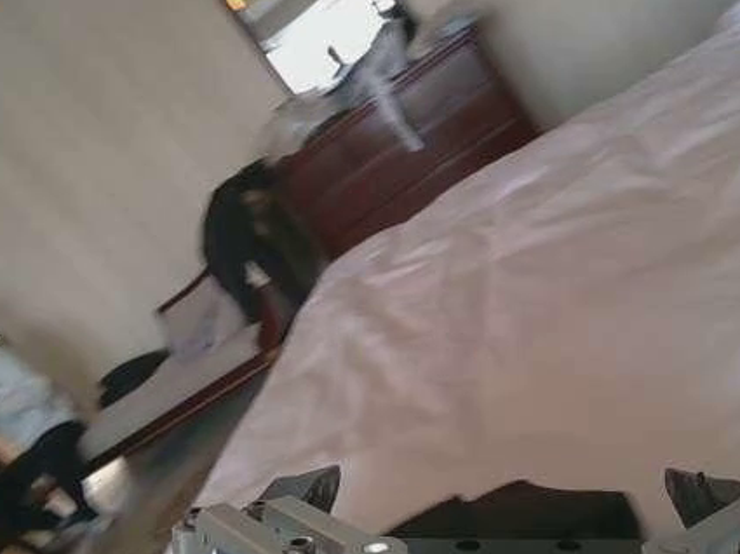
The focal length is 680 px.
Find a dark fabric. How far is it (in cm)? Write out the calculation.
Pixel: (131, 375)
Endpoints: (100, 394), (168, 351)
Size in pixels = sqrt((168 - 100)^2 + (394 - 351)^2) = 80 px
Physical size ≈ 44.5 cm
Depth = focal length * physical size / size in pixels = 680 * 44.5 / 80 = 378.2 cm
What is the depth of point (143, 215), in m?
3.70
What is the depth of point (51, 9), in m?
3.25
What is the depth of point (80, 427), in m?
3.56
